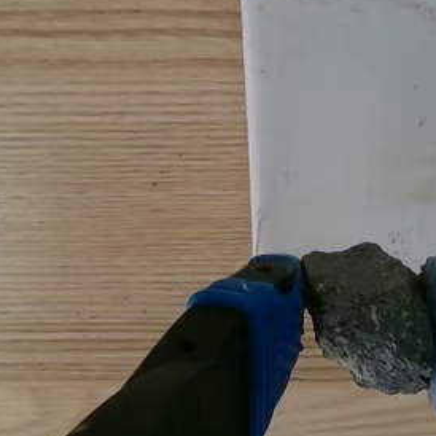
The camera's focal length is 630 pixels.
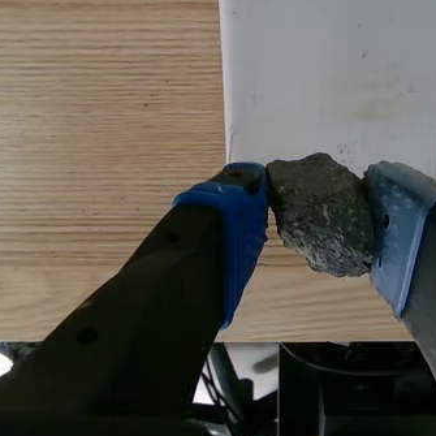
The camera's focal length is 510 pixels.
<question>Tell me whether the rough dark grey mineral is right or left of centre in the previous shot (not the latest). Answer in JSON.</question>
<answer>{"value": "right"}</answer>
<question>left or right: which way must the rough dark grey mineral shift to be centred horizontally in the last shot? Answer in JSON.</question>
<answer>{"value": "left"}</answer>
